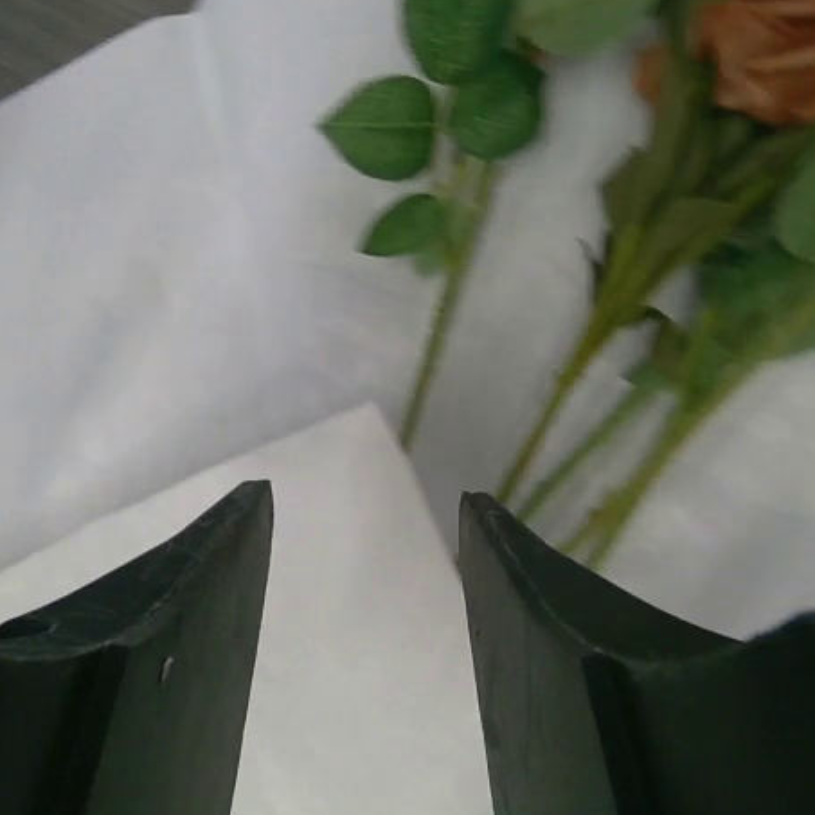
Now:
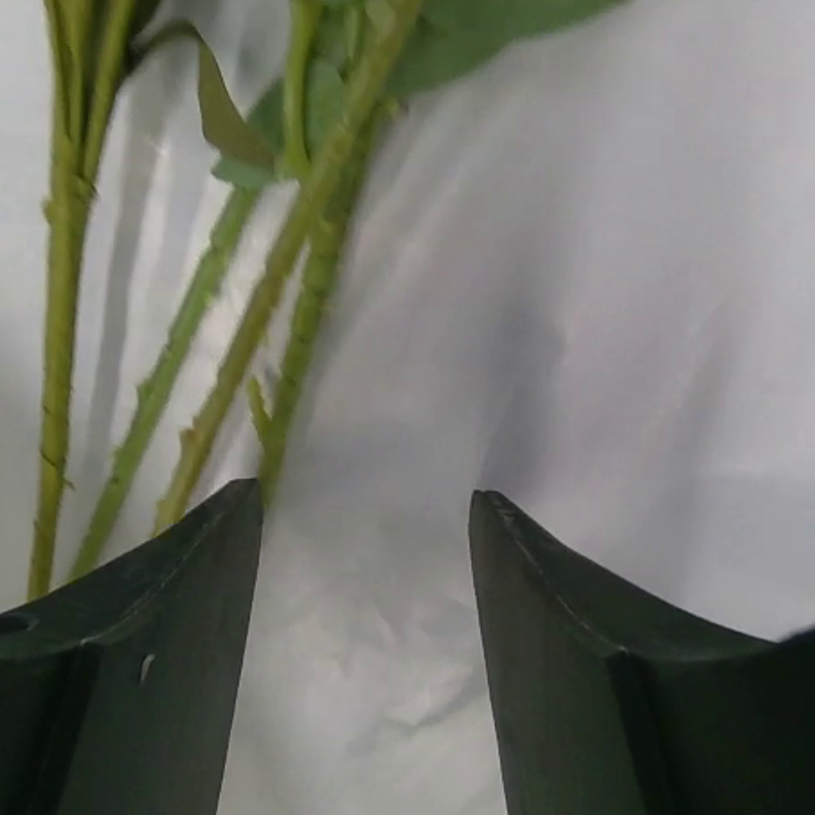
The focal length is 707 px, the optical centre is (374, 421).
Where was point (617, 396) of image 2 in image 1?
out of view
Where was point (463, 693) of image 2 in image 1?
hidden
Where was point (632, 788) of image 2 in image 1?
on the gripper
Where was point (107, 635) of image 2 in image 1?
on the gripper
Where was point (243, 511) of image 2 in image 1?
on the gripper
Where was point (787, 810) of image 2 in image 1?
on the gripper
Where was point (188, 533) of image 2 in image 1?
on the gripper
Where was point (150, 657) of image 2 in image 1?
on the gripper
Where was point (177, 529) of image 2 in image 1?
on the gripper
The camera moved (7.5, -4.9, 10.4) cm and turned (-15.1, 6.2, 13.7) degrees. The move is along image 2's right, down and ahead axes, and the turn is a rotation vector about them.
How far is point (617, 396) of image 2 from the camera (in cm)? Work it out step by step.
Match in image 1: out of view, so can't triangulate
Depth by eye ≈ 14.2 cm
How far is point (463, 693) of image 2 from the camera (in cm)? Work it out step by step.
Match in image 1: hidden, so can't triangulate
Depth by eye ≈ 16.8 cm
